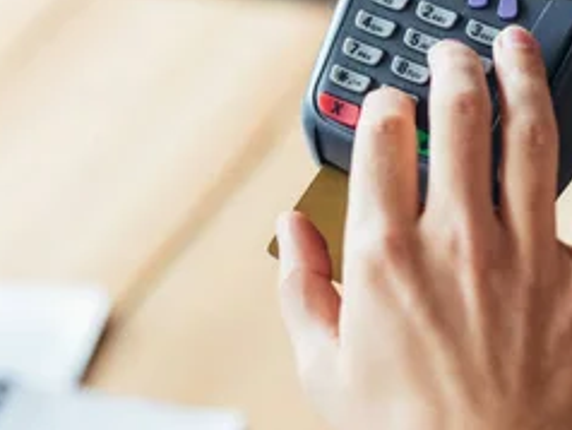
the gold credit card at column 325, row 212 depth from viewpoint:
104.6 centimetres
